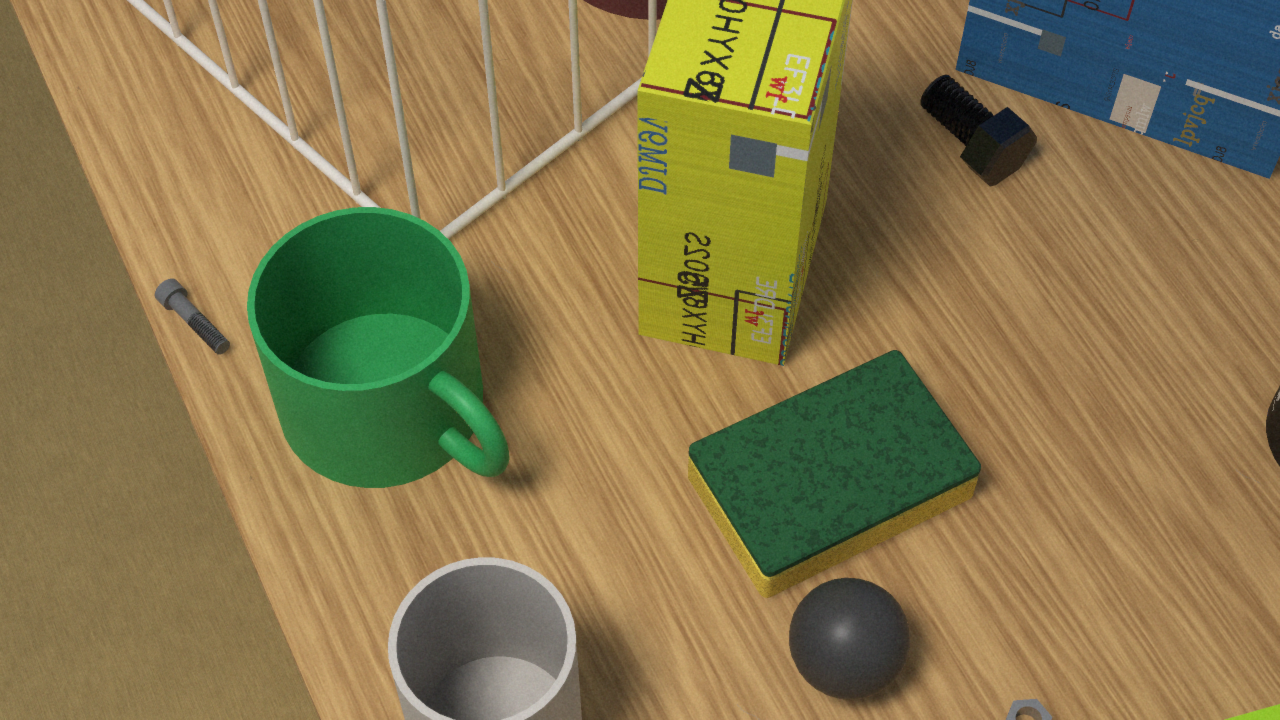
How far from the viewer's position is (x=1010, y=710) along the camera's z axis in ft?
2.49

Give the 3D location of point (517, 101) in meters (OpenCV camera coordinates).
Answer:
(-0.059, -0.124, 0.936)

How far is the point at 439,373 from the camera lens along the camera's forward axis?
773 millimetres

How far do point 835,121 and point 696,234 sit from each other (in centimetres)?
9.8

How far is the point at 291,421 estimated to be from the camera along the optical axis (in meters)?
0.80

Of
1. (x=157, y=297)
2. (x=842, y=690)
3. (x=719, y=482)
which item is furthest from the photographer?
(x=157, y=297)

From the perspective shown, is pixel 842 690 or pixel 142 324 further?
pixel 142 324

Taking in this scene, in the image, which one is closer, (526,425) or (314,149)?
(526,425)

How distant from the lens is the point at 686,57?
73.0 cm

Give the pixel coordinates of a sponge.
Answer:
[832, 472]

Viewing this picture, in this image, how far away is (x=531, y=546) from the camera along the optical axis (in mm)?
808

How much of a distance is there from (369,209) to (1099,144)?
35.1 cm

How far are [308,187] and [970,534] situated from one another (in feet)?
1.13

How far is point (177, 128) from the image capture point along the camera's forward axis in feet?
3.04

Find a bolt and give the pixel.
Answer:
[980, 130]

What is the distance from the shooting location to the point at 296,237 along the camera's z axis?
0.80 meters

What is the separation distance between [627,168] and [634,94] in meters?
0.04

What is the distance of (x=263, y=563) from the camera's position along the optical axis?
804 millimetres

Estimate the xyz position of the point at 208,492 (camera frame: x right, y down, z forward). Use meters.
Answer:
(-0.365, 0.112, 1.649)
